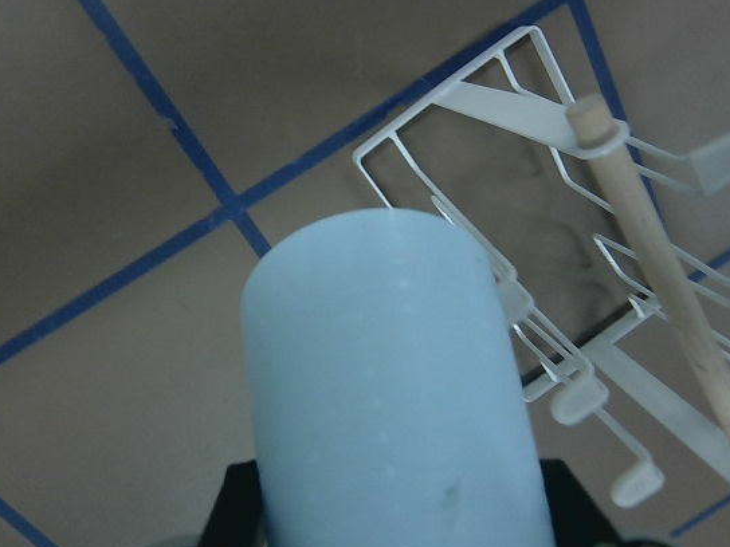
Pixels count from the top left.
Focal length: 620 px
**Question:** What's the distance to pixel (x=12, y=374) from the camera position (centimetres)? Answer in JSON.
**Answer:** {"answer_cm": 37.6}

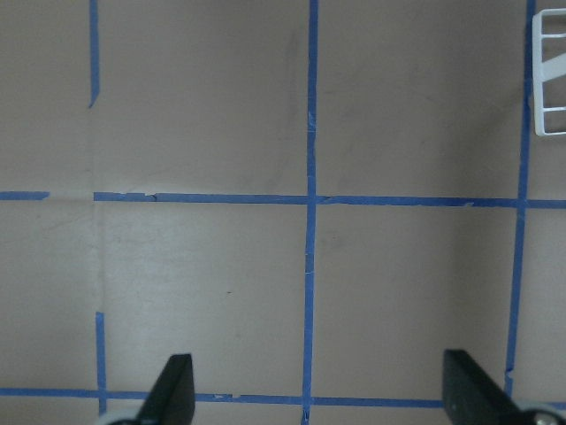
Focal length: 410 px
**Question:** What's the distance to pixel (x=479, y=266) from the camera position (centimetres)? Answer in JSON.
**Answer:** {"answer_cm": 47.4}

